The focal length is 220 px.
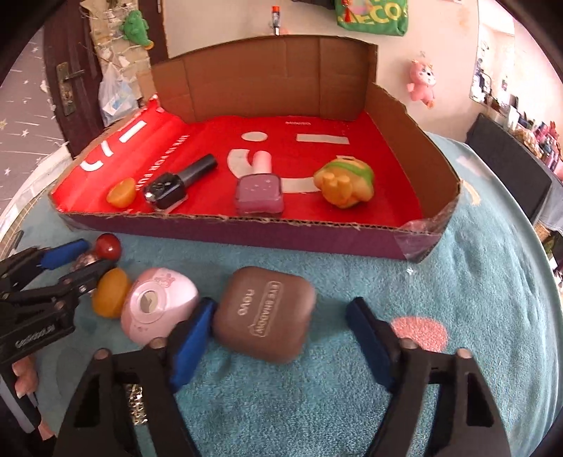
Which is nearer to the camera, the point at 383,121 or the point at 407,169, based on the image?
the point at 407,169

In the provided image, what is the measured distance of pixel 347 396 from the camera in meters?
0.086

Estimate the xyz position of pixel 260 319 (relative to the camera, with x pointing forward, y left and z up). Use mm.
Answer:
(98, 10, -36)

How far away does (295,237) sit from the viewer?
11.9cm

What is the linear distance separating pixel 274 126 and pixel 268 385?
0.301 m

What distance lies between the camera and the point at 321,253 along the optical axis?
141 mm

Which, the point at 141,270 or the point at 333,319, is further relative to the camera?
the point at 141,270

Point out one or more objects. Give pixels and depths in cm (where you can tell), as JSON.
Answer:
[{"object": "brown eye shadow case", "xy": [263, 312], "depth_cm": 10.1}, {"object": "orange-and-green toy", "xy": [347, 185], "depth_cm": 13.6}, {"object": "pink compact", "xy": [158, 309], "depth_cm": 9.6}, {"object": "teal tabletop", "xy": [474, 281]}]

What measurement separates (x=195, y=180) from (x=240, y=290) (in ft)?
0.414

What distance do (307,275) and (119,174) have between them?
0.262 meters

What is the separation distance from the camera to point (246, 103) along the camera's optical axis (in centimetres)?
28.4

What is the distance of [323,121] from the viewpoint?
280mm

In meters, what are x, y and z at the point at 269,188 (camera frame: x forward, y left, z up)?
(0.151, 0.009, 0.040)

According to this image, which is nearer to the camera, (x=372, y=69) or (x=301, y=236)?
(x=301, y=236)

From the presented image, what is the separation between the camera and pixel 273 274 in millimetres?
115

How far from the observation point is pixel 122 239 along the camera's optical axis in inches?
6.21

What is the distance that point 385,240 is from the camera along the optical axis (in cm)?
10.8

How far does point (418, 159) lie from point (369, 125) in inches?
5.60
